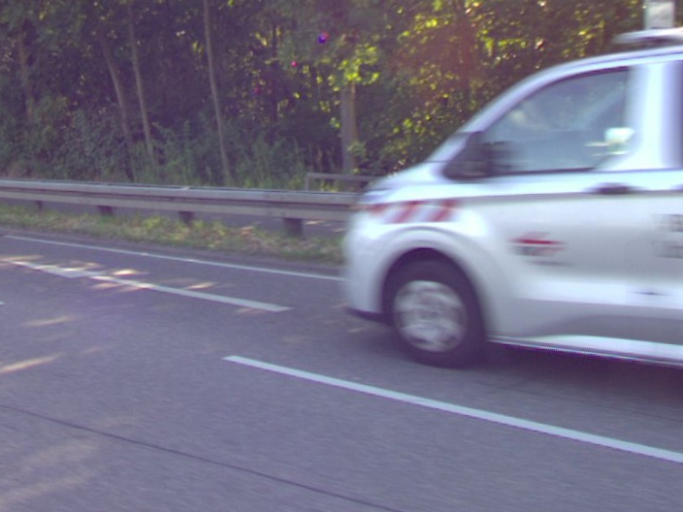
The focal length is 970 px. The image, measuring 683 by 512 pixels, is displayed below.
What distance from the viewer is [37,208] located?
52.2 feet

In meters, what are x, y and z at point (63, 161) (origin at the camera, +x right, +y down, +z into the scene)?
(-6.52, -2.10, 21.99)

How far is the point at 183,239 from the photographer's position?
496 inches

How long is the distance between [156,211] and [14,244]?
2.17m

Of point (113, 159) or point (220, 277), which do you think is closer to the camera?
point (220, 277)

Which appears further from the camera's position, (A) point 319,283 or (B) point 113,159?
(B) point 113,159

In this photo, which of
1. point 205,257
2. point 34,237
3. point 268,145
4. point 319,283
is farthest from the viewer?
point 268,145

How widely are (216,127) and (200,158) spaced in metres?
1.76

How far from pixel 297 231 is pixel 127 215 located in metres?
3.43

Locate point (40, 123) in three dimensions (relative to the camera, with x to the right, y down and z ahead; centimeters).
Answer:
(-702, -294, 2164)

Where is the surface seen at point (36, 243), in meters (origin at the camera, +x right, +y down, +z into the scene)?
(-4.41, -0.13, 13.58)

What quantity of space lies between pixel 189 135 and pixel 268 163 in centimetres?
167

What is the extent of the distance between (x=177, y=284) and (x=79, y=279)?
1042mm

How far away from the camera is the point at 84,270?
1085 centimetres

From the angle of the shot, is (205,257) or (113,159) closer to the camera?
(205,257)

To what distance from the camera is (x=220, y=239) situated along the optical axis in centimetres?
1230

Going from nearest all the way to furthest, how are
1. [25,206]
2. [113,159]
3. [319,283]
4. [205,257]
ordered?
[319,283] → [205,257] → [25,206] → [113,159]

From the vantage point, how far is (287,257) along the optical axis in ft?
36.6

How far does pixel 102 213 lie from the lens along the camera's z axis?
650 inches

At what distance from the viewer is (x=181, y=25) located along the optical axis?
64.8 ft

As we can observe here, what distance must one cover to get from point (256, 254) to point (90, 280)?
2.21m

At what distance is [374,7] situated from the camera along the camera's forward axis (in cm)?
1452

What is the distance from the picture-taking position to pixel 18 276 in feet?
33.6
